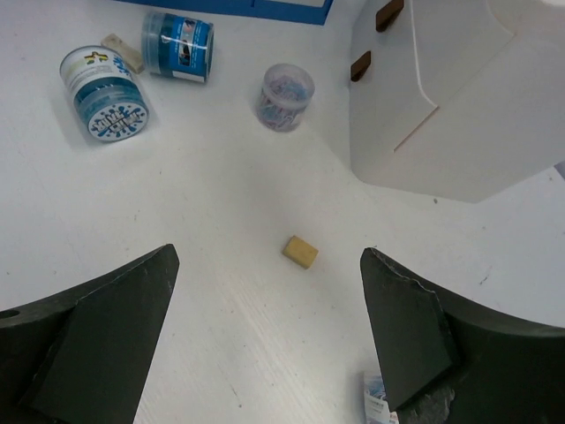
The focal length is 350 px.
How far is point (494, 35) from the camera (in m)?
0.223
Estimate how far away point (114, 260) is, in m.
0.336
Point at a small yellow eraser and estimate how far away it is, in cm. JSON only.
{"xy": [297, 251], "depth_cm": 36.7}
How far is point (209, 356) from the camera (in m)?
0.326
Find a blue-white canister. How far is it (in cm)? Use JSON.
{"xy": [110, 106], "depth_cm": 32.5}
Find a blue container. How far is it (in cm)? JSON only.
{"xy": [177, 43], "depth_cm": 36.5}
